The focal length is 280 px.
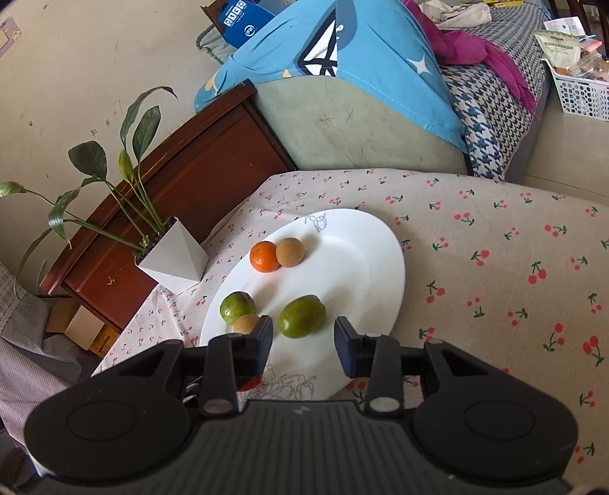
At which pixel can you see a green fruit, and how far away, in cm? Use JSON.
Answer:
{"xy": [302, 316], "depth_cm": 19.8}

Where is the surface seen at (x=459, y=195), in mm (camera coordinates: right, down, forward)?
(140, -53, 217)

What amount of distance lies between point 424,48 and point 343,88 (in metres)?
0.114

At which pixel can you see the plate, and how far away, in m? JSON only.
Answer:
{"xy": [365, 259], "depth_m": 0.222}

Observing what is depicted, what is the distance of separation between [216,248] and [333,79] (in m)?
0.300

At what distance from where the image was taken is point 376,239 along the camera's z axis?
0.733 ft

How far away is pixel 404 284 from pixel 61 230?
0.285 m

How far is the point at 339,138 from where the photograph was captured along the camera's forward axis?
388mm

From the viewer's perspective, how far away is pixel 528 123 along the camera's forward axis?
16.77 inches

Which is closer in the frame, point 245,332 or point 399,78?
point 245,332

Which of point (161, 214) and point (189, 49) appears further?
point (189, 49)

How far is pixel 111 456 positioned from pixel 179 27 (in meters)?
0.993

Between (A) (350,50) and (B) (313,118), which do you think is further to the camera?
(B) (313,118)

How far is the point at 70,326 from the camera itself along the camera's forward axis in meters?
0.460

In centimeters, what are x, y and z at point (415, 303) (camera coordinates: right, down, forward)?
(7.9, 3.3, 18.1)

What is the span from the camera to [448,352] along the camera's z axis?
0.250ft

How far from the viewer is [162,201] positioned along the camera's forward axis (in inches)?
16.30

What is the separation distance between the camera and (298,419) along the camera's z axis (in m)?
0.053

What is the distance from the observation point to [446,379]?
0.203 feet
